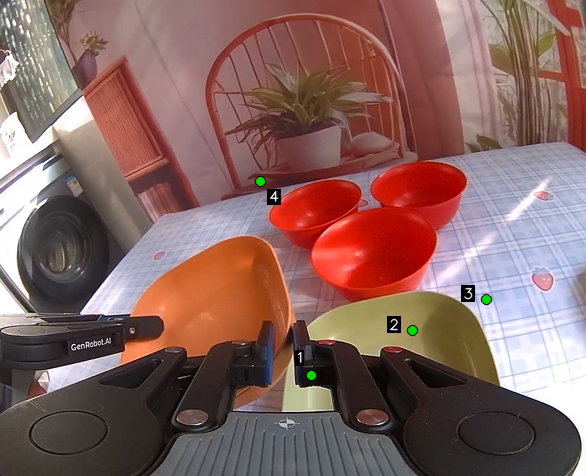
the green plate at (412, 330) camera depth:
229 mm
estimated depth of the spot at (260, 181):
708 mm
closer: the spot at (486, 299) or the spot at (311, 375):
the spot at (311, 375)
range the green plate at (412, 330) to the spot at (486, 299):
79 mm
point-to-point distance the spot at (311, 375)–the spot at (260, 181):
647 mm
